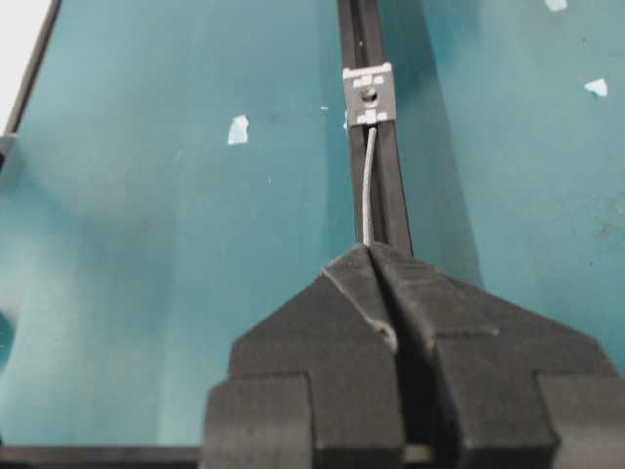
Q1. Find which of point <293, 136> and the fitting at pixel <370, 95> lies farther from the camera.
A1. point <293, 136>

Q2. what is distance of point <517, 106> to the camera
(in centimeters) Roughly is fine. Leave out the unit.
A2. 31

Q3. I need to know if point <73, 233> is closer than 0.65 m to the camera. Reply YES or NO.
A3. YES

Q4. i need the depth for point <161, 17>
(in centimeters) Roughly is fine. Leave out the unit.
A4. 40

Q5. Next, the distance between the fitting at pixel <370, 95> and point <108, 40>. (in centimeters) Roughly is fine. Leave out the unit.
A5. 22

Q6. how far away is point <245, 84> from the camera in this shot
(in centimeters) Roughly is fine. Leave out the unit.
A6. 35

